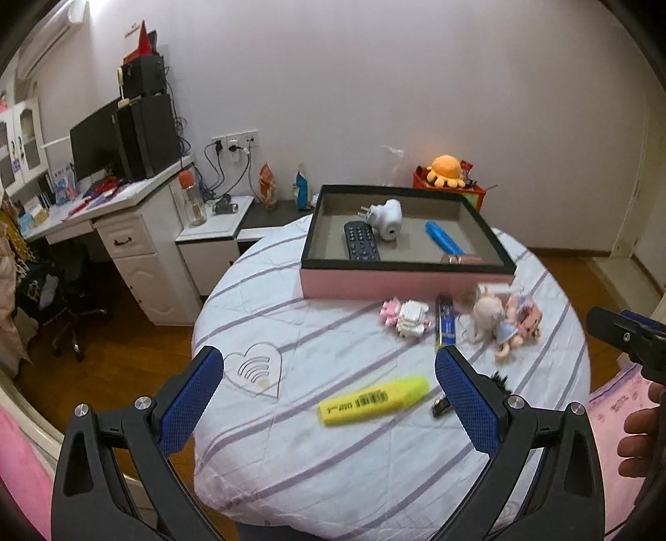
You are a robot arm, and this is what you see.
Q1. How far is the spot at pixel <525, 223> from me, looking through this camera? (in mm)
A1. around 1365 mm

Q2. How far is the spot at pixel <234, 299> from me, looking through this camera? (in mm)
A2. around 322 mm

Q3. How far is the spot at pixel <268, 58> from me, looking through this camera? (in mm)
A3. around 838 mm

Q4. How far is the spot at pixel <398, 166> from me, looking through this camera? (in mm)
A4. around 1070 mm

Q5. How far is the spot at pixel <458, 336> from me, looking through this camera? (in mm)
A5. around 267 mm

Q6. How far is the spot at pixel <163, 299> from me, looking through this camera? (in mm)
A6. around 1045 mm

